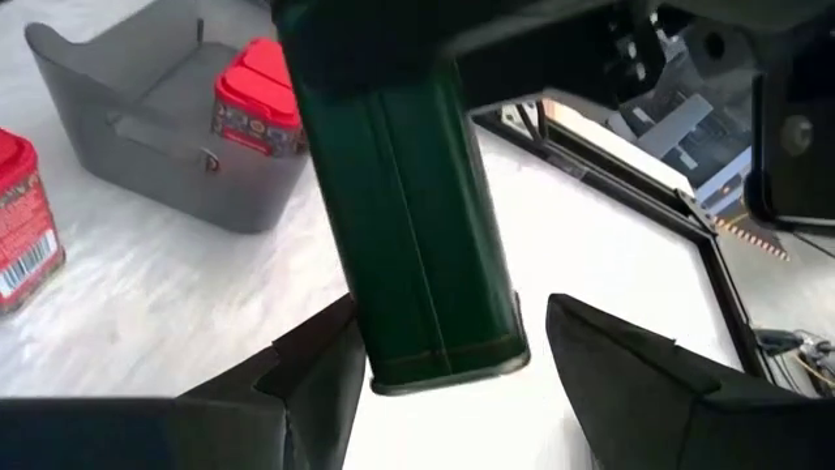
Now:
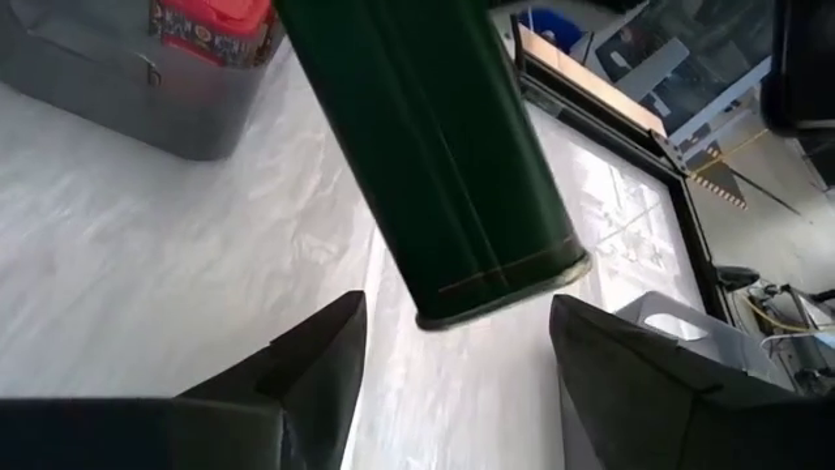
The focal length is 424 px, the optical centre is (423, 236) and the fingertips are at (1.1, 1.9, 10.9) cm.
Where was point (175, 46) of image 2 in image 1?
[233, 137]
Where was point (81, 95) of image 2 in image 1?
[149, 179]
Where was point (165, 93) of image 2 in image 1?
[221, 177]
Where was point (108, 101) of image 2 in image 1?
[172, 183]
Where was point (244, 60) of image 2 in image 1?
[290, 148]
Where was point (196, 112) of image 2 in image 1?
[245, 193]
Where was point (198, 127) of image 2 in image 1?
[246, 204]
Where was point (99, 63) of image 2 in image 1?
[168, 153]
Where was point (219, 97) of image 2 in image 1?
[267, 179]
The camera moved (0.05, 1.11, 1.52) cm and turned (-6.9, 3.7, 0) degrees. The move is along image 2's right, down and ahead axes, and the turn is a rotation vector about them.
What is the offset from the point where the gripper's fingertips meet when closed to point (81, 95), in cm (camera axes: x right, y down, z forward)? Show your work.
Same point in image 1: (149, 179)
Lens distortion: small
Corrected for the turn = (149, 179) rotated by (6.9, -3.7, 0) degrees = (101, 122)
Disparity in y = 122 − 95 = 27 px
Pixels from centre = 122 − 236 = -114 px
Depth = (focal length × move down − pixels from centre × move ahead) / disparity = (424 × 1.11 − (-114) × 1.52) / 27 = (470.64 − (-173.28)) / 27 = 643.92 / 27 = 23.8 cm
Right of the camera ≈ -19.5 cm
Down from the camera ≈ -8.0 cm
From the fingertips = (right, down, depth) − fingertips = (-19.5, -8.0, 23.8) − (1.1, 1.9, 10.9) = (-20.6, -9.9, 12.9) cm
Between the fingers? no
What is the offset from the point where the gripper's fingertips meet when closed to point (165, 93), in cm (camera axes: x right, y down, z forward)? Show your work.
Same point in image 1: (221, 177)
Lens distortion: small
Corrected for the turn = (221, 177) rotated by (6.9, -3.7, 0) degrees = (181, 121)
Disparity in y = 121 − 93 = 28 px
Pixels from centre = 121 − 236 = -115 px
Depth = (focal length × move down − pixels from centre × move ahead) / disparity = (424 × 1.11 − (-115) × 1.52) / 28 = (470.64 − (-174.8)) / 28 = 645.44 / 28 = 23.1 cm
Right of the camera ≈ -14.3 cm
Down from the camera ≈ -7.9 cm
From the fingertips = (right, down, depth) − fingertips = (-14.3, -7.9, 23.1) − (1.1, 1.9, 10.9) = (-15.4, -9.8, 12.2) cm
Between the fingers? no
